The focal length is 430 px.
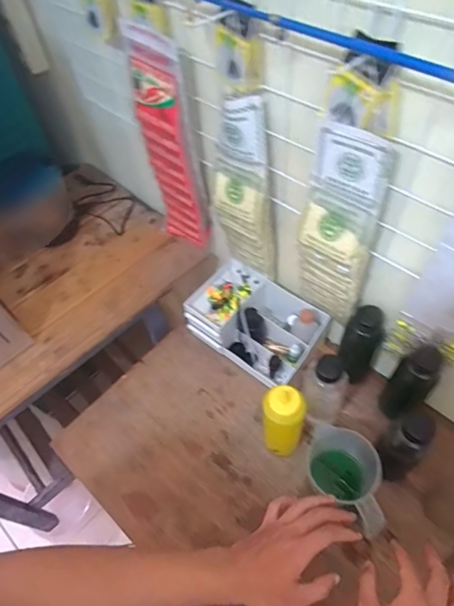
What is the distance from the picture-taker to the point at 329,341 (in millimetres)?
817

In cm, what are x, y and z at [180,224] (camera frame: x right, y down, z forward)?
(-9.7, -16.1, 88.4)

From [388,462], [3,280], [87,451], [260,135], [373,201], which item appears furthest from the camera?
[3,280]

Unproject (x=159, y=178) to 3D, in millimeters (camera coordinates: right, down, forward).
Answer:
(-125, -232, 797)

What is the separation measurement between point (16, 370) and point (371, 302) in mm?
617

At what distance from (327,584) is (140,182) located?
0.920 meters

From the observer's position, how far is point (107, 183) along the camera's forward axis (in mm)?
1006

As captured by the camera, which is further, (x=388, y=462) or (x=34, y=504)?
(x=34, y=504)

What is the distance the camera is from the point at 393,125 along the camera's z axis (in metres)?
0.441

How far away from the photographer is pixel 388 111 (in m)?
0.429

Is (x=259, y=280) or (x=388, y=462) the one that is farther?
(x=259, y=280)

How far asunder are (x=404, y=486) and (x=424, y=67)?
0.595 meters

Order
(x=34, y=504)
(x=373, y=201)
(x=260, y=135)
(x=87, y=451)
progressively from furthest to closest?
1. (x=34, y=504)
2. (x=87, y=451)
3. (x=260, y=135)
4. (x=373, y=201)

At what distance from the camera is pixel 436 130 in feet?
1.396

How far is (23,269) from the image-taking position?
2.914 ft

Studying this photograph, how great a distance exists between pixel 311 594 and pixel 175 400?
403mm

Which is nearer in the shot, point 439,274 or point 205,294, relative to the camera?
point 439,274

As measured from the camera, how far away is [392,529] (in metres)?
0.654

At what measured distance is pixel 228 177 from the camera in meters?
0.642

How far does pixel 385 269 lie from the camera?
25.15 inches

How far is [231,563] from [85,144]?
93.5 centimetres

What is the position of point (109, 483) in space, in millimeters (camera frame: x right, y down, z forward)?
(-196, 301, 717)

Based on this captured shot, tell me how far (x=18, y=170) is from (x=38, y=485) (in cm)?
76.5
